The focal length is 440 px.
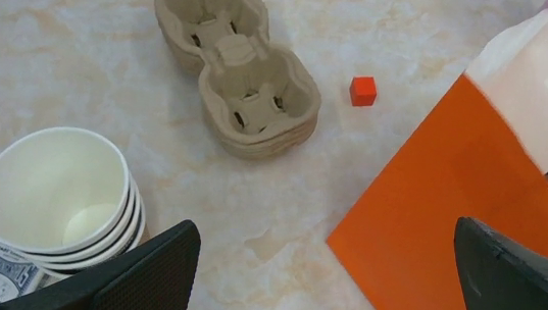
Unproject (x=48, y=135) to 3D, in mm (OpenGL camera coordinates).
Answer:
(-152, 13, -319)

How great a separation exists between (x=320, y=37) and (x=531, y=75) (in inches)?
14.46

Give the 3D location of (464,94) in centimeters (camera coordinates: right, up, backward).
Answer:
(9.3, 3.0, -20.6)

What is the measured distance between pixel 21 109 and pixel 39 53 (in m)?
0.07

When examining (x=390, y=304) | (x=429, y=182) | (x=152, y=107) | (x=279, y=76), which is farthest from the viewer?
(x=152, y=107)

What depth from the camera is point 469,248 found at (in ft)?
0.41

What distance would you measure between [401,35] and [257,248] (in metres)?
0.34

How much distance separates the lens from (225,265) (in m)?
0.43

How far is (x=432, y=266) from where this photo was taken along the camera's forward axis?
298 mm

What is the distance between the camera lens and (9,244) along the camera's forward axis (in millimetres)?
285

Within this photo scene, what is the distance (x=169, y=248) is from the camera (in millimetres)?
123

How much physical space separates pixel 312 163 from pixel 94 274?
1.298ft

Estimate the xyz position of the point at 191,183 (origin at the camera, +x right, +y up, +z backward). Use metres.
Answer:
(-0.084, -0.030, -0.472)

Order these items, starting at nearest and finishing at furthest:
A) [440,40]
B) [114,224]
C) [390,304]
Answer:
[114,224]
[390,304]
[440,40]

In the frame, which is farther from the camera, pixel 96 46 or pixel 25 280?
pixel 96 46

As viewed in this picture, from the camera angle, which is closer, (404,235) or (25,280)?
(404,235)

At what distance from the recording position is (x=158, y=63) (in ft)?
1.77

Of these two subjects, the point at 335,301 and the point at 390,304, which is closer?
the point at 390,304

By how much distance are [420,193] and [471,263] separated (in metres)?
0.15

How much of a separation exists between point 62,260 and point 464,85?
0.27 meters

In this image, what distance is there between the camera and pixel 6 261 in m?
0.41

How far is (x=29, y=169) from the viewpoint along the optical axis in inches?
12.31

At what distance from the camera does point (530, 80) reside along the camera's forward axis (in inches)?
8.94
